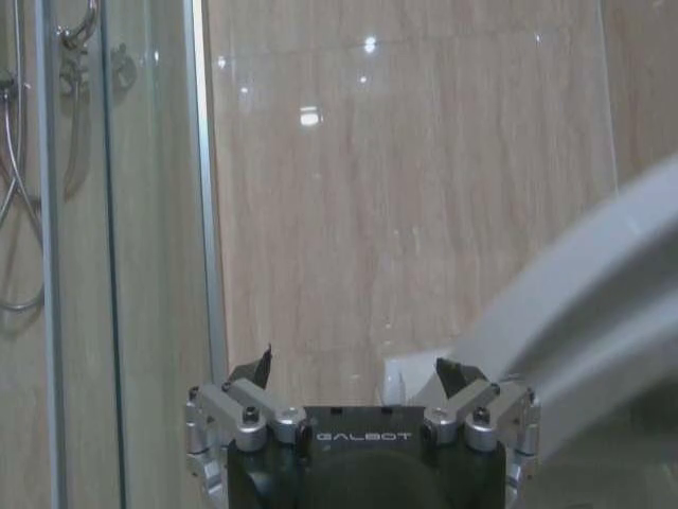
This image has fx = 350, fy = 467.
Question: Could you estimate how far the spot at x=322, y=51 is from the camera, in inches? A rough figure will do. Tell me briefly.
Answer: The spot at x=322, y=51 is at a depth of 35 inches.

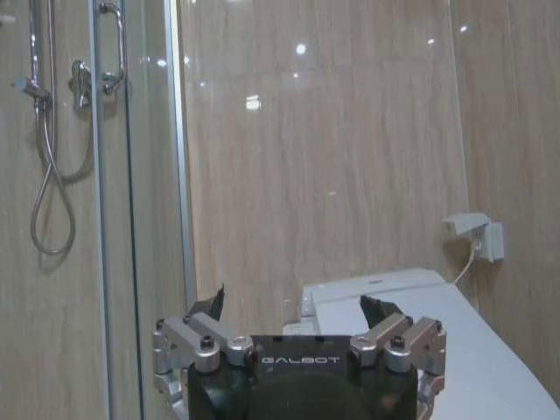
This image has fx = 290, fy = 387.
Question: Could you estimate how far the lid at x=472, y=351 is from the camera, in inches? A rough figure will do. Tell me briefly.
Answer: The lid at x=472, y=351 is at a depth of 24 inches.

